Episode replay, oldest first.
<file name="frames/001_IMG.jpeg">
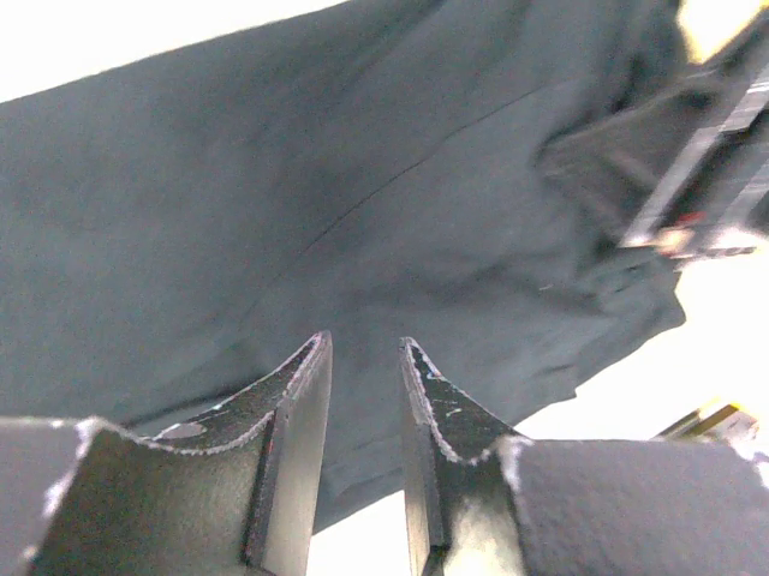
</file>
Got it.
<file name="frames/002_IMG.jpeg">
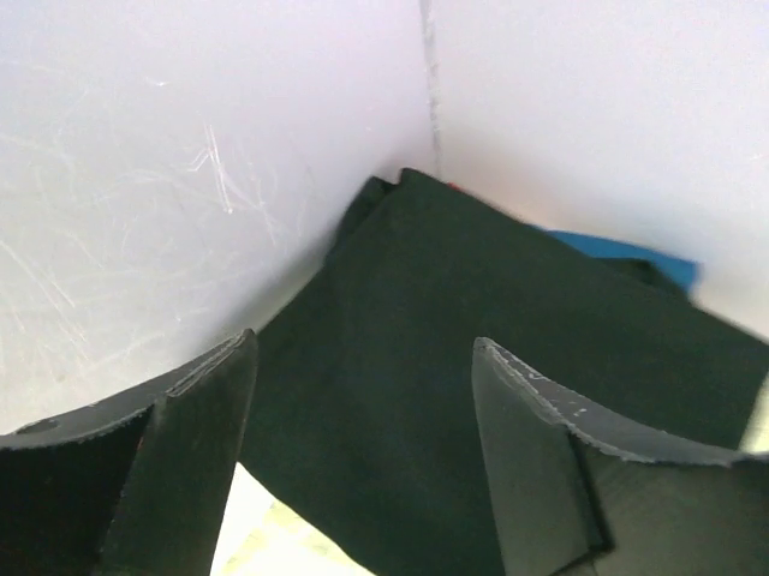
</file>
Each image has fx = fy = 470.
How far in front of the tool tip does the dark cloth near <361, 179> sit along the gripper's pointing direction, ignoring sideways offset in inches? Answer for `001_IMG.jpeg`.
4.0 inches
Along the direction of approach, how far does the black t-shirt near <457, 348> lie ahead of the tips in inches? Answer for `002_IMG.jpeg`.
2.9 inches
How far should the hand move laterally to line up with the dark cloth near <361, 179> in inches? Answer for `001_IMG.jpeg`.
left: 0.2 inches
